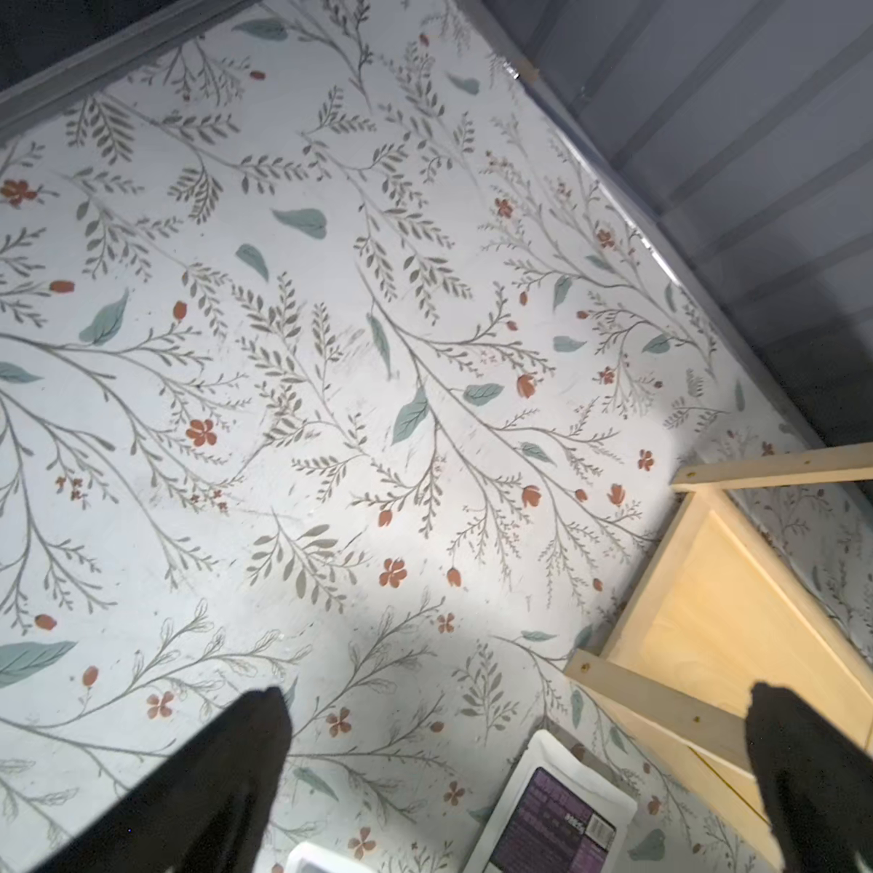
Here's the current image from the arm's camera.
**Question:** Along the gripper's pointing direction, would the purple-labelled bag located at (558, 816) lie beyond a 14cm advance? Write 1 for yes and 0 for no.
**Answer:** 0

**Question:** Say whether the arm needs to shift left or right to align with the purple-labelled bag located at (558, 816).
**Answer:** right

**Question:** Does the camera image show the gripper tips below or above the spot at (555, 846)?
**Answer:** above

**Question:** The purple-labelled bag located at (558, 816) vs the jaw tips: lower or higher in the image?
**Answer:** lower

